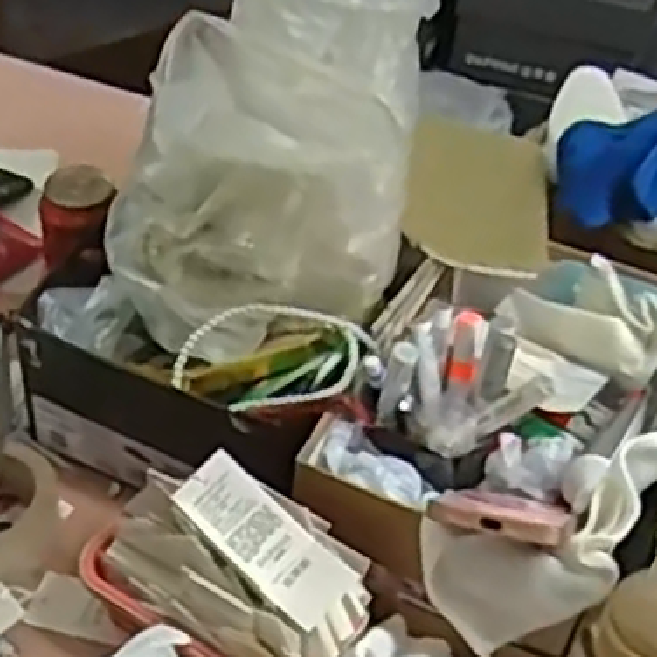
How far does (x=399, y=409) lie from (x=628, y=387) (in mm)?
196

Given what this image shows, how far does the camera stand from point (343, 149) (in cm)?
68.4

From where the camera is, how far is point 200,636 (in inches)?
24.34

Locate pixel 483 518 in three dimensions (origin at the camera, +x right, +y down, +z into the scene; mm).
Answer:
(82, 101, 596)

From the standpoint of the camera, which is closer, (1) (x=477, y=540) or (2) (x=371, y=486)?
(1) (x=477, y=540)

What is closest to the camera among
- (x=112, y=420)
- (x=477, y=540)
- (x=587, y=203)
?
(x=477, y=540)

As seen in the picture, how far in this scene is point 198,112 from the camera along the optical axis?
72.0 centimetres

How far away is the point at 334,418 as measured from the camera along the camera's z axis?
0.698 metres

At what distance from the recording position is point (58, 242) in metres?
0.857

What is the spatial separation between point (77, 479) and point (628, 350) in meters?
0.391

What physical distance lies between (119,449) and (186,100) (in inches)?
9.24

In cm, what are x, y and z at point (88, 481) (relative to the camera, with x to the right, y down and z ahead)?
(-17.0, 10.8, 78.0)

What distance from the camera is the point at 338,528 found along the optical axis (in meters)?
0.678

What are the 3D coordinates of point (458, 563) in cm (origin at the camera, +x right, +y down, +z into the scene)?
(7.1, 12.9, 61.4)

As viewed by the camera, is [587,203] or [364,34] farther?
[587,203]

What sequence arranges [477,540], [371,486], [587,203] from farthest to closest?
[587,203] → [371,486] → [477,540]

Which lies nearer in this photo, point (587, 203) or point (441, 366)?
point (441, 366)

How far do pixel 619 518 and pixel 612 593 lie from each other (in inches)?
1.67

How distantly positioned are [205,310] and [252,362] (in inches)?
1.82

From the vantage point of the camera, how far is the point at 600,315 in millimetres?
799

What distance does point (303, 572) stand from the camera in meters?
0.614

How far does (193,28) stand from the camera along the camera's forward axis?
74.3 cm

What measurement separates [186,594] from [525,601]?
7.39 inches
